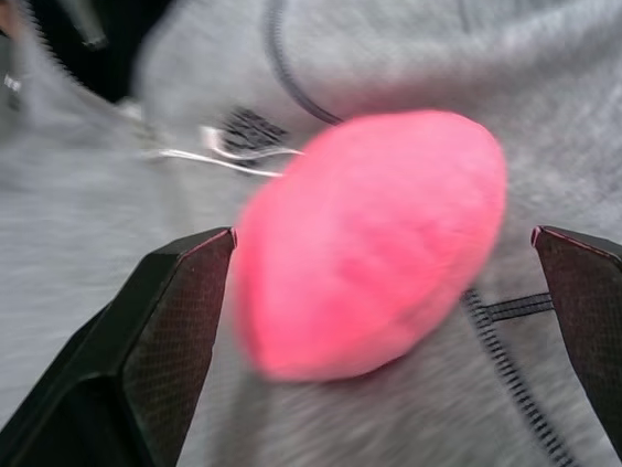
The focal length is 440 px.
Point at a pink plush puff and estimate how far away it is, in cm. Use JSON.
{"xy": [361, 245], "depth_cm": 9.8}
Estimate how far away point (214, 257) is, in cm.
9.3
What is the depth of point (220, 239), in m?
0.096
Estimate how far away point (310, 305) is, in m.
0.099
